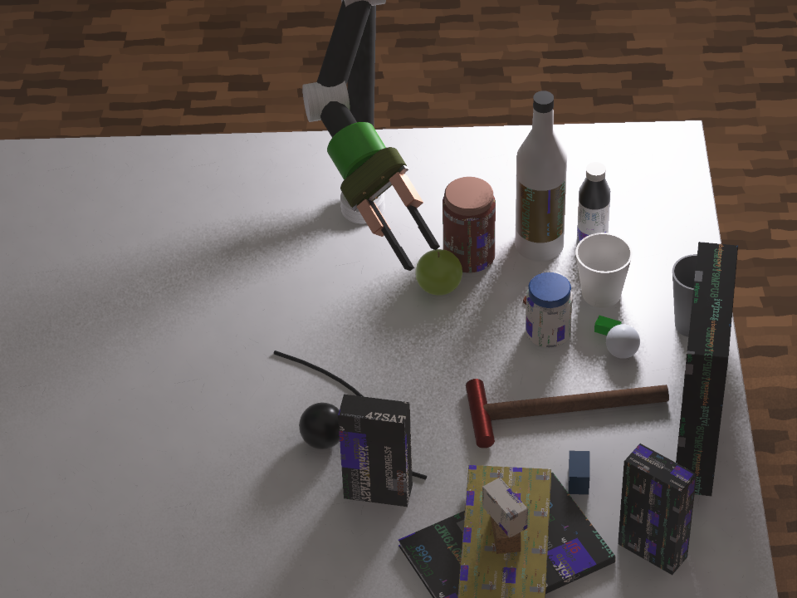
Q: Could you work out the distance between the jar located at <470, 223> and point <687, 512>?
A: 2.0 feet
Q: How far is the block located at <605, 325> from where the picture was taken?
A: 10.8 feet
Q: Distance between the block located at <605, 325> and the box located at <656, 508> please
A: 1.4 feet
Q: Nearer to camera: the box located at <656, 508>, or point <408, 139>?
A: The box located at <656, 508>
Q: Could you estimate how much farther point <326, 172> is from the camera than point <457, 529>?
A: 1.7 feet
Q: Quick one: point <449, 468> or point <326, 26>, which is farther out from the camera?
A: Point <326, 26>
Q: The jar located at <470, 223> is how far from the camera?
A: 10.8 feet
Q: What is the true 3D distance from point <671, 519> to point <408, 139>?
A: 3.1 feet
